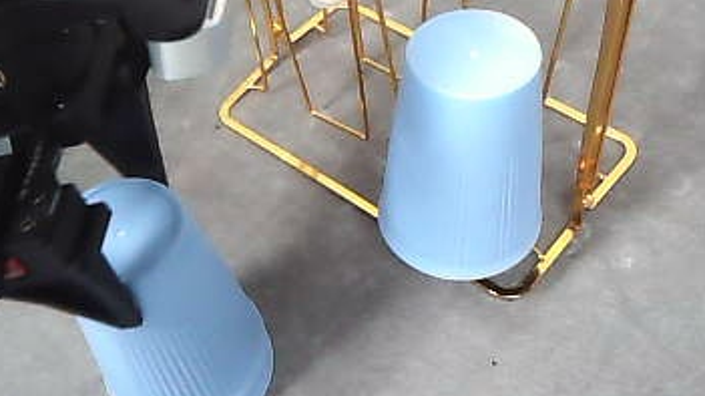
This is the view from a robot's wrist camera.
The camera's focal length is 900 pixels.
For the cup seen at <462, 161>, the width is 65 millimeters.
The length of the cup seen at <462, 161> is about 123 millimeters.
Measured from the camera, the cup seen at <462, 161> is 377 millimeters away.
